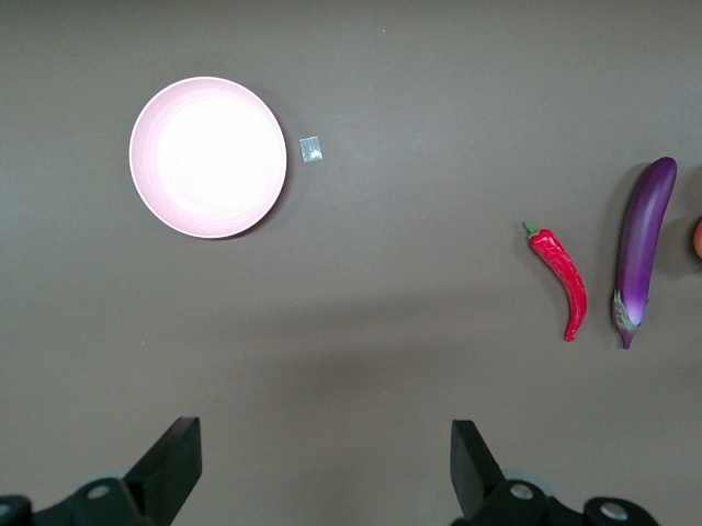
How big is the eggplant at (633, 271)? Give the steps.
Real size ≈ 22.6 cm
Endpoints: (619, 333), (659, 159)
Size in pixels = √((659 − 619)² + (333 − 159)²) = 179 px
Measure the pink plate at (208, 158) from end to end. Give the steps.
Real size ≈ 19.7 cm
Endpoints: (207, 77), (207, 237)
Size in pixels = 237 − 77 = 160 px
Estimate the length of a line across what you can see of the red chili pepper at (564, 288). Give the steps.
Real size ≈ 14.0 cm
Endpoints: (543, 230), (579, 326)
Size in pixels = √((579 − 543)² + (326 − 230)²) = 103 px
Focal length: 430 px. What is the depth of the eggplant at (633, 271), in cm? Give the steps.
Distance from the camera = focal length × real size ÷ size in pixels = 430 × 22.6 ÷ 179 = 54.3 cm
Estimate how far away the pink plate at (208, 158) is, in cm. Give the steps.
Distance from the camera = focal length × real size ÷ size in pixels = 430 × 19.7 ÷ 160 = 52.9 cm
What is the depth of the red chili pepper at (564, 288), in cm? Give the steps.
Distance from the camera = focal length × real size ÷ size in pixels = 430 × 14.0 ÷ 103 = 58.4 cm
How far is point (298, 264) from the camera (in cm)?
56.7
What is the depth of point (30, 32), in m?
0.534
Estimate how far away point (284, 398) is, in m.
0.591
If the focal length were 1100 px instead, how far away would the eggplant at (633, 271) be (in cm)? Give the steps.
Distance from the camera = focal length × real size ÷ size in pixels = 1100 × 22.6 ÷ 179 = 138.9 cm
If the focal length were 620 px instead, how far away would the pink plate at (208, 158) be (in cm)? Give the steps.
Distance from the camera = focal length × real size ÷ size in pixels = 620 × 19.7 ÷ 160 = 76.3 cm
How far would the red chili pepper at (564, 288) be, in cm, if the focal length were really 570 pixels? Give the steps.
Distance from the camera = focal length × real size ÷ size in pixels = 570 × 14.0 ÷ 103 = 77.5 cm
